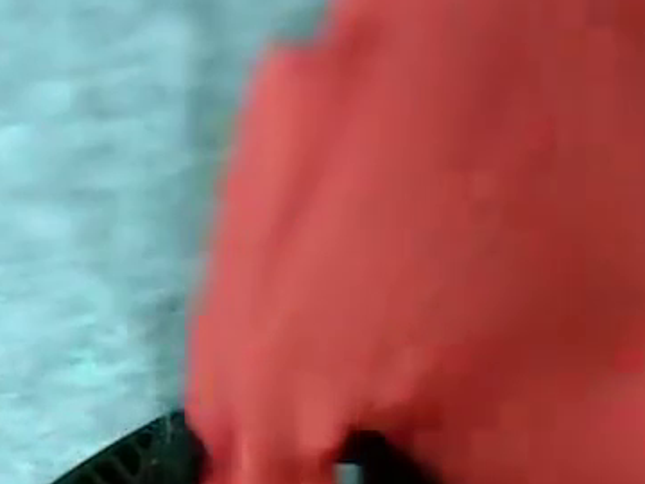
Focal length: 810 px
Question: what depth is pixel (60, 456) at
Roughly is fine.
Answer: 11 cm

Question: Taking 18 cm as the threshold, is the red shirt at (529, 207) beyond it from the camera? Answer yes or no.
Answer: no

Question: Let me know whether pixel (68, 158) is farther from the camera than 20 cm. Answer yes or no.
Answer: no

